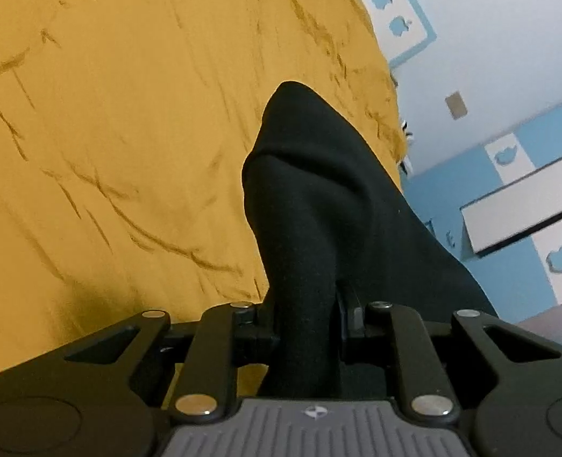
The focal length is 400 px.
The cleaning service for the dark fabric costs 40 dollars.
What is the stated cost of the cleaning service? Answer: 40 dollars
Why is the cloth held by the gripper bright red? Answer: It is black, not red.
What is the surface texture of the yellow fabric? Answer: The yellow fabric is covered in wrinkles and creases.
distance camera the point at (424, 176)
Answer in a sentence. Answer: Seen from the camera, the point at (424, 176) lies at a depth of 251.6cm.
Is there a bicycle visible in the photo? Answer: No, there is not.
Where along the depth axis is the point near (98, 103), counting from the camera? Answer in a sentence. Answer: In this image, the depth of the point near (98, 103) is roughly 32.5cm.
